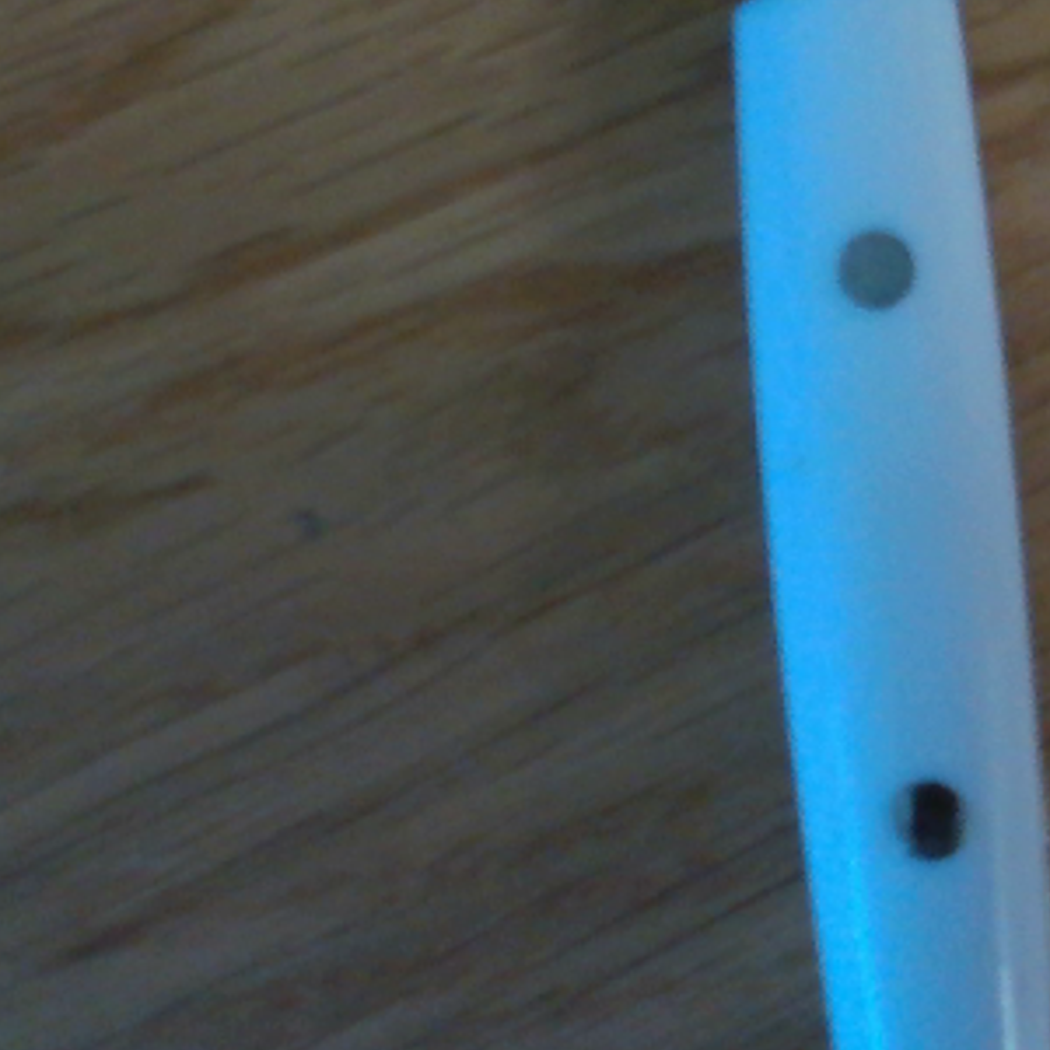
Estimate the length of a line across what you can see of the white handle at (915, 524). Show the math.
Real span ≈ 1.6 cm
Endpoints: (768, 539), (1019, 515)
Apparent span = √((1019 − 768)² + (539 − 515)²) = 252 px
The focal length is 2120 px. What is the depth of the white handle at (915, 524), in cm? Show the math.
Depth = focal length × real span ÷ apparent span = 2120 × 1.6 ÷ 252 = 13.5 cm
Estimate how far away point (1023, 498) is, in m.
0.15
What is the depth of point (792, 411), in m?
0.14
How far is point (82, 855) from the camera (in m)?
0.15
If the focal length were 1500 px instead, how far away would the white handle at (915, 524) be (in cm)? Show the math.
Depth = focal length × real span ÷ apparent span = 1500 × 1.6 ÷ 252 = 9.5 cm
